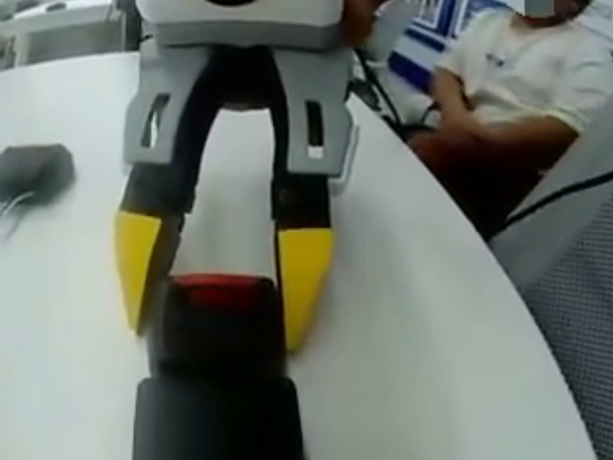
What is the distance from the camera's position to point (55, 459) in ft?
0.35

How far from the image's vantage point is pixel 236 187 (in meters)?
0.27

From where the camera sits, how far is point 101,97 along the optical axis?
395 mm

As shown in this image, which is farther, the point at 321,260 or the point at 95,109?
the point at 95,109

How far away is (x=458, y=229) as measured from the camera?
0.952 feet

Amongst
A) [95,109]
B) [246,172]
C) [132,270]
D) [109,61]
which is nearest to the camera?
[132,270]

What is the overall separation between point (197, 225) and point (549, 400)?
21.3 centimetres

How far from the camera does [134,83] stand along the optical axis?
0.44 metres

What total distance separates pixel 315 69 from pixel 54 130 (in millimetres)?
262

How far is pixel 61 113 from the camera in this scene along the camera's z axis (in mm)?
354

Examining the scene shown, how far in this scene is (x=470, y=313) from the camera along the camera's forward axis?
0.713 feet

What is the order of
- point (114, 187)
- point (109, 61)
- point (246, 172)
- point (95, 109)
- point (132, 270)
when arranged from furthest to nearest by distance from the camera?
1. point (109, 61)
2. point (95, 109)
3. point (246, 172)
4. point (114, 187)
5. point (132, 270)

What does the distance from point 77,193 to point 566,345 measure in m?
0.33

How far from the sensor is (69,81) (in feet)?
1.48

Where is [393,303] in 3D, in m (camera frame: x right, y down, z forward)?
(0.045, 0.035, 0.207)

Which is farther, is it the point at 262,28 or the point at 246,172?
the point at 246,172

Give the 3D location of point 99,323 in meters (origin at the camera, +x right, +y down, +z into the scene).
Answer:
(-0.088, 0.037, 0.158)

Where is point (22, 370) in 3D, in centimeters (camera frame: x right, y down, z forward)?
(-11.2, 5.0, 13.0)

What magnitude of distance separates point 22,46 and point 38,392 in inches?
77.76

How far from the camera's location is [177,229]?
17.5 centimetres

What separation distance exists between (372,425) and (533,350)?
0.401ft

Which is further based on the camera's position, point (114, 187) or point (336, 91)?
point (114, 187)

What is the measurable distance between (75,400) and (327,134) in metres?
0.14
